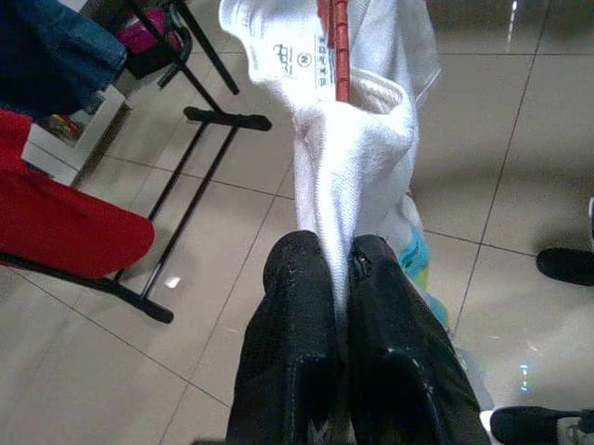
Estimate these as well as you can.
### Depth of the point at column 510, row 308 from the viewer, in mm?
756 mm.

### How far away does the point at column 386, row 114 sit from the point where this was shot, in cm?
10.8 cm.

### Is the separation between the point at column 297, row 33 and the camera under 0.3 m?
Yes.

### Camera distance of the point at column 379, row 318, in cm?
6.2 cm.

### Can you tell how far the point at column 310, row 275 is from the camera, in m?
0.069 m.

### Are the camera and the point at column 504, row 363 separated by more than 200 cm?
No.

